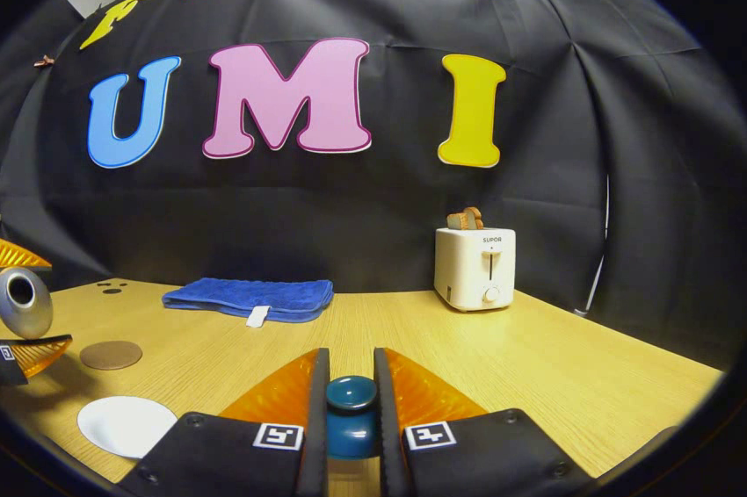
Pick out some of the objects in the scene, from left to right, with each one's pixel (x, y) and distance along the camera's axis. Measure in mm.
- blue towel: [299, 301]; 526 mm
- pink letter: [326, 77]; 526 mm
- yellow letter: [469, 142]; 557 mm
- white toaster: [475, 270]; 452 mm

